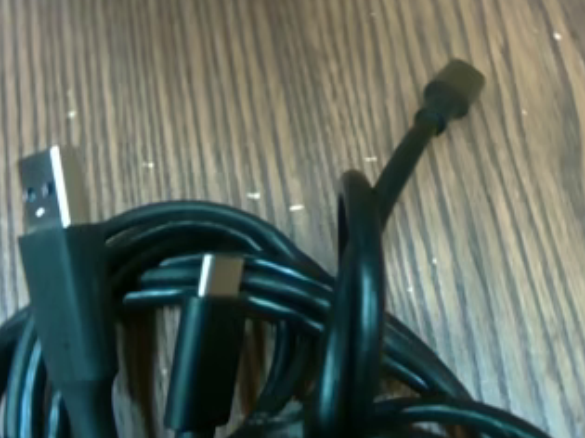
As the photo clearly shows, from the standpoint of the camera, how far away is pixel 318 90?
15.9 cm

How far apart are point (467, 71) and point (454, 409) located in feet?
0.300

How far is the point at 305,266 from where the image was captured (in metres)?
0.126

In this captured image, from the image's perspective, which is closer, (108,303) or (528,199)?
(108,303)

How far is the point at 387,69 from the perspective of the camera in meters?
0.160

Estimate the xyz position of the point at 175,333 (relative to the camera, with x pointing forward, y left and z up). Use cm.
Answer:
(14.1, 2.7, -2.6)

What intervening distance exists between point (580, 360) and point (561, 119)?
6.3cm

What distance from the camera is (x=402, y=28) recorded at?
0.164 m

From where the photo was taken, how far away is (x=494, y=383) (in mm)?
135

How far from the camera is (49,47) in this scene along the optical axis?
0.539 feet

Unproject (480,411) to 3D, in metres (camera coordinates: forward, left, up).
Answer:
(0.109, -0.035, -0.036)

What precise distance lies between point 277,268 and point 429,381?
38 millimetres

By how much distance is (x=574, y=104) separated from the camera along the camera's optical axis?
15.6 cm

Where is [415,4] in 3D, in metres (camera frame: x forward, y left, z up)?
(0.166, -0.034, 0.059)

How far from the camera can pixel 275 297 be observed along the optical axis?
4.78 inches

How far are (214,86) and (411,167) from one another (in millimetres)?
55

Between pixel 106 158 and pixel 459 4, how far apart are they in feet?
0.339

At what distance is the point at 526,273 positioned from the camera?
143 mm

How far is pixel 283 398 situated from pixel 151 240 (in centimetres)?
4.3

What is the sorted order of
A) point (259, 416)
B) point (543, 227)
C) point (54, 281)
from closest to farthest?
1. point (54, 281)
2. point (259, 416)
3. point (543, 227)

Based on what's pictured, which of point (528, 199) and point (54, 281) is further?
point (528, 199)

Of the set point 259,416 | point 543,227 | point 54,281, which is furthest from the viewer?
point 543,227

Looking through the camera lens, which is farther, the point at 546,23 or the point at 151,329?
the point at 546,23
